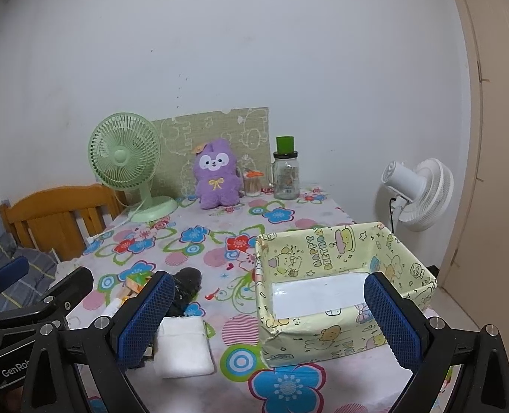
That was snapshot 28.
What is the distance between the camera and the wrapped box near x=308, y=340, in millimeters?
The depth is 182 millimeters.
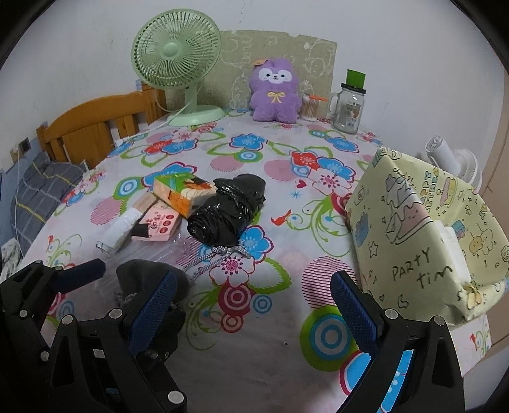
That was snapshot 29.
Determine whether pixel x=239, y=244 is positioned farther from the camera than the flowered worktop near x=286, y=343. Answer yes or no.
yes
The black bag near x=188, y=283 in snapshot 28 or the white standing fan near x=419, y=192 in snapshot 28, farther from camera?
The more distant is the white standing fan.
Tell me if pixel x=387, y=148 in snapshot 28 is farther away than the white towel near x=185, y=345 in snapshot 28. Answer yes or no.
yes
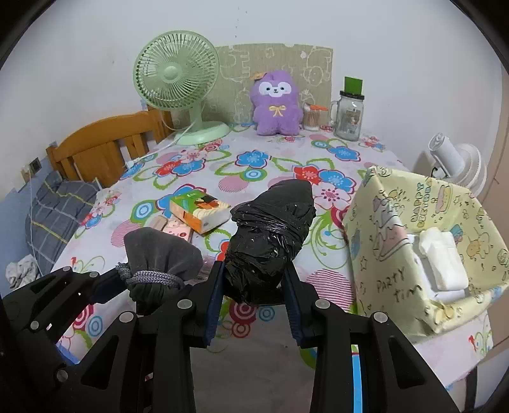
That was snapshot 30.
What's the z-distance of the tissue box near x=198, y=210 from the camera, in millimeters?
Its depth is about 233 millimeters.
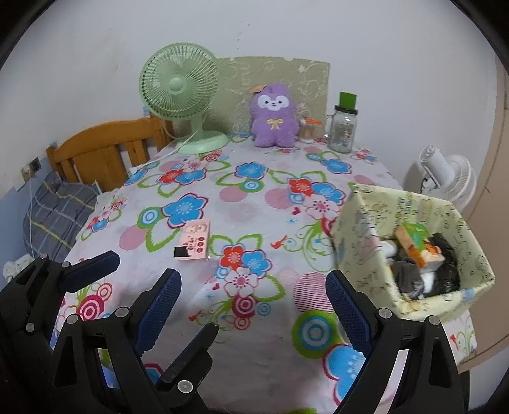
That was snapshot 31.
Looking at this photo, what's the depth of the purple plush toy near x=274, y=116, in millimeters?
It's roughly 503 millimeters from the lens.
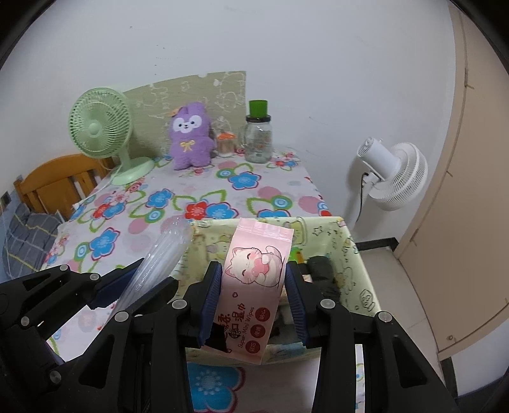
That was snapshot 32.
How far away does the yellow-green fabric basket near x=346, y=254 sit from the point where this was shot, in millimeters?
207 millimeters or so.
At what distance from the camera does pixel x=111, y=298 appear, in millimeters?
Somewhere near 97 millimeters.
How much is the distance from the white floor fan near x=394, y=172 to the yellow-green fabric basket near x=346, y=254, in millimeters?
Best guess: 559 millimeters.
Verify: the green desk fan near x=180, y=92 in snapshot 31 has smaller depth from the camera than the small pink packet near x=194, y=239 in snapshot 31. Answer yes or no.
no
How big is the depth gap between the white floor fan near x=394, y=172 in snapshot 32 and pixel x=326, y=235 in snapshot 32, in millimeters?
295 millimeters more distance.
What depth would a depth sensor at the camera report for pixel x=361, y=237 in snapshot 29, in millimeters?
166 millimeters.
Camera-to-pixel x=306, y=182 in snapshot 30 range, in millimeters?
Close to 156 millimeters.
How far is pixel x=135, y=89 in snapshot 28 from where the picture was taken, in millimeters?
About 647 millimeters from the camera.
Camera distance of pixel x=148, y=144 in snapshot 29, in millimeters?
Roughly 374 millimeters.
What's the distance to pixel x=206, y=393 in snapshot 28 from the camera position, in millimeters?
Approximately 190 millimeters.
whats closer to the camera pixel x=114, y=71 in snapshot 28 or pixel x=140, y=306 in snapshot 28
Pixel x=140, y=306 in snapshot 28, by the look of it.
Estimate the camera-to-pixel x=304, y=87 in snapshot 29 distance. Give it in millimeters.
Around 514 millimeters.
